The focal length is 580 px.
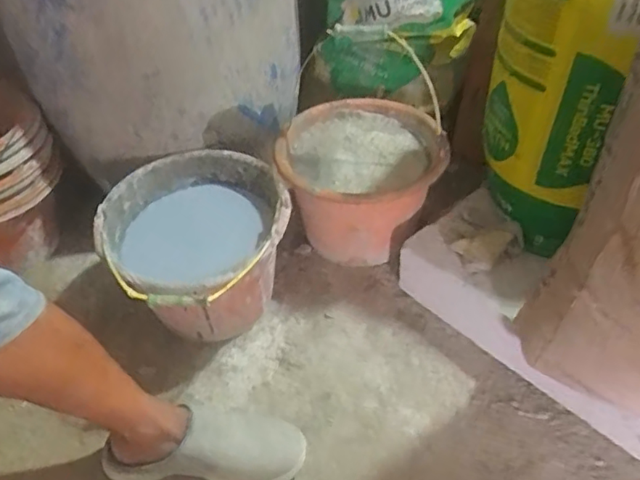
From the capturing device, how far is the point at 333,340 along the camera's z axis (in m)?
0.885

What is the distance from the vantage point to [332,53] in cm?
109.9

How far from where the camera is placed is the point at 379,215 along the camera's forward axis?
2.886 ft

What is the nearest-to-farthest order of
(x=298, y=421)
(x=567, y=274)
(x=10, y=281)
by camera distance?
1. (x=10, y=281)
2. (x=567, y=274)
3. (x=298, y=421)

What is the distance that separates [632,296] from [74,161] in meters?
0.900

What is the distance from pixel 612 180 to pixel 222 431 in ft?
1.707

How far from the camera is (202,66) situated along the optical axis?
0.859m

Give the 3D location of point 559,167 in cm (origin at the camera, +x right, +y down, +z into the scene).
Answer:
(31.3, -9.4, 75.7)

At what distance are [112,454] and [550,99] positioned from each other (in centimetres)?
71.4

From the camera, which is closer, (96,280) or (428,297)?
(428,297)

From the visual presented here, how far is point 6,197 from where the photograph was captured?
0.900m

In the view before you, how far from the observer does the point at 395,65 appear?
1.031 metres

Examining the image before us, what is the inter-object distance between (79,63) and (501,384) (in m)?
0.743

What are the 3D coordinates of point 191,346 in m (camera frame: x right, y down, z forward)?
(-0.199, 0.165, 0.897)

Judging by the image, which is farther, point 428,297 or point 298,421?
point 428,297

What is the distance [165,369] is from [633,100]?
0.704 metres

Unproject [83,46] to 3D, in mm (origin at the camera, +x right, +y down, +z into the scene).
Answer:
(-326, -267, 802)

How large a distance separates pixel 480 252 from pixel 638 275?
34.6 centimetres

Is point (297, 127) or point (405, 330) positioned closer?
point (405, 330)

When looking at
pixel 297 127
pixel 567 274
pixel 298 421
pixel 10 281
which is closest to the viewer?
pixel 10 281

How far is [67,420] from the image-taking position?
31.28 inches

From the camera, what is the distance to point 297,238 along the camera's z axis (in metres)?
1.028

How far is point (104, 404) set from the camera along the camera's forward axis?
639 mm
